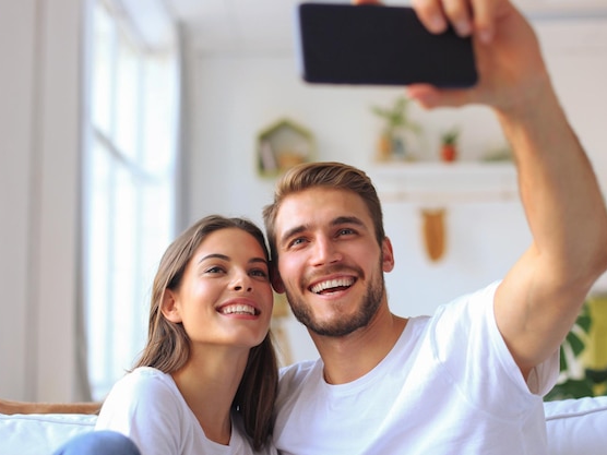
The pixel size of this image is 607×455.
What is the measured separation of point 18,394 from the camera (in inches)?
114

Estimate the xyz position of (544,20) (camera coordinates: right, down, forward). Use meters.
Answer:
(1.68, -1.45, 5.18)

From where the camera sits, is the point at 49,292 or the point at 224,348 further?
the point at 49,292

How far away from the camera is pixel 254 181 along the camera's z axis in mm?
5983

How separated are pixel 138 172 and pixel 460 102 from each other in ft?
16.5

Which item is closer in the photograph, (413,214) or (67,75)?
(67,75)

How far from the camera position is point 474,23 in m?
0.74

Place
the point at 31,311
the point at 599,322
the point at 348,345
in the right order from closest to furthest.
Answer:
the point at 348,345
the point at 31,311
the point at 599,322

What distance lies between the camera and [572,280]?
105 cm

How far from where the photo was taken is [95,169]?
4.73m

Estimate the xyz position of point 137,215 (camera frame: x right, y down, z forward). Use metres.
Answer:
(-1.29, -0.09, 5.76)

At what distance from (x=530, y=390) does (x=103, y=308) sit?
4.10m

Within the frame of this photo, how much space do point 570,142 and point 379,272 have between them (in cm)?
79

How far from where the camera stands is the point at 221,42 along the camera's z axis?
19.4ft

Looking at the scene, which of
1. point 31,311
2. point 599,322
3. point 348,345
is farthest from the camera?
point 599,322

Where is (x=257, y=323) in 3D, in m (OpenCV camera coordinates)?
(-0.10, 0.20, 1.56)

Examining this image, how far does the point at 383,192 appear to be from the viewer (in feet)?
19.6

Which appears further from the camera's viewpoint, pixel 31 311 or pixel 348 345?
pixel 31 311

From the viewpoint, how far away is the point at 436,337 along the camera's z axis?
1.41m

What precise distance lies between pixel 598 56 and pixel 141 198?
3876mm

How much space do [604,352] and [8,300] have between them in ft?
13.9

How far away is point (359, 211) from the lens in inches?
65.3

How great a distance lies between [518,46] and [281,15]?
485 centimetres
